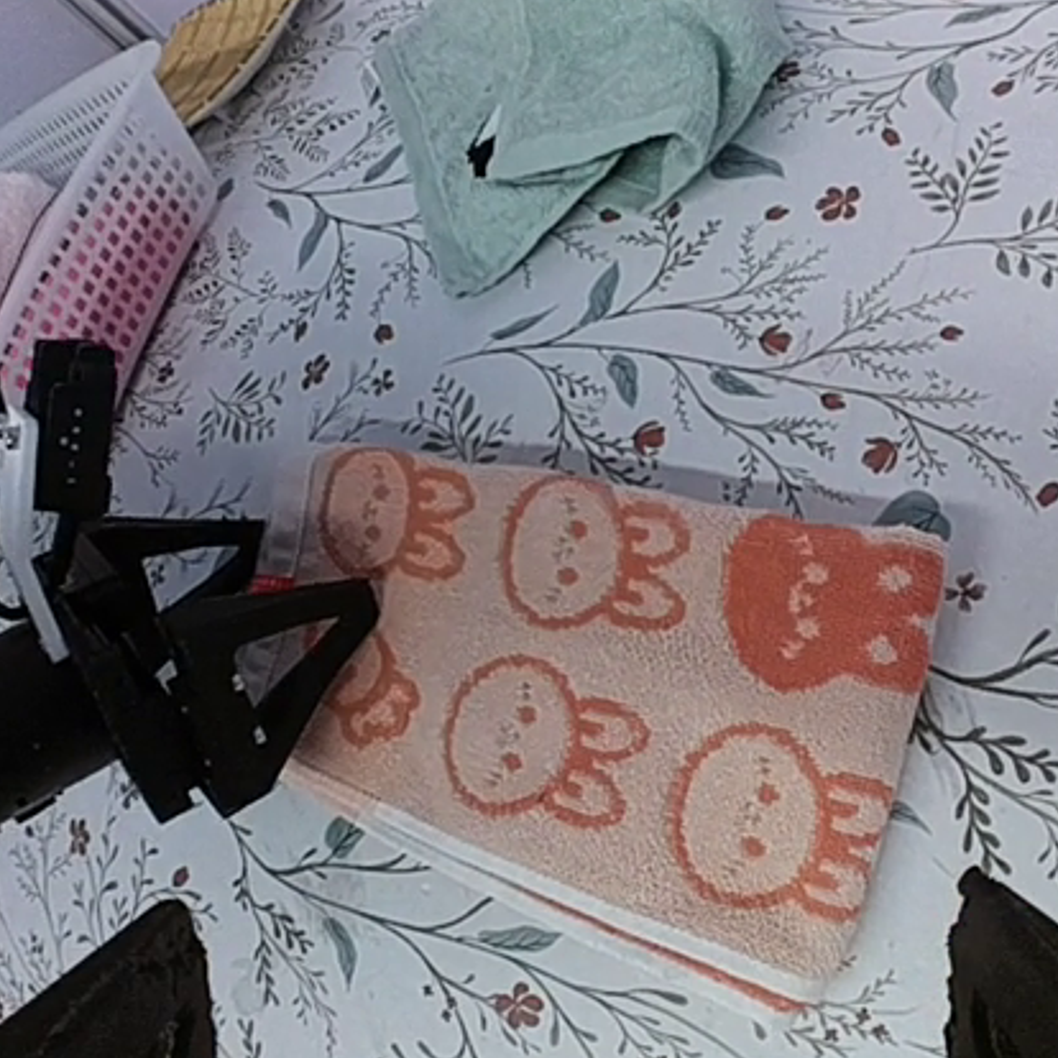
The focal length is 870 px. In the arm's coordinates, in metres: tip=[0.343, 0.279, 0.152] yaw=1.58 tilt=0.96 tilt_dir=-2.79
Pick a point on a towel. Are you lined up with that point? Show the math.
Towel: pixel (596, 42)
Spot straight below the gripper: (808, 908)
Offset right in the picture ≈ -0.032 m
Offset up in the picture ≈ 0.321 m
Picture right, in the arm's axes = (cos(yaw), sin(yaw)) = (cos(1.58), sin(1.58)) = (-0.009, 1.000)
Picture up, in the arm's axes = (-sin(yaw), cos(yaw)) = (-1.000, -0.009)
Move = offset right × picture right + offset up × picture up = -0.032 × (-0.009, 1.000) + 0.321 × (-1.000, -0.009) = (-0.321, -0.035) m
Target = tip + move = (0.343, 0.279) + (-0.321, -0.035) = (0.022, 0.244) m
Distance to move = √((-0.321)² + (-0.035)²) = 0.323 m
Lined up (within 0.02 m)? 0.323 ≥ 0.02, so no
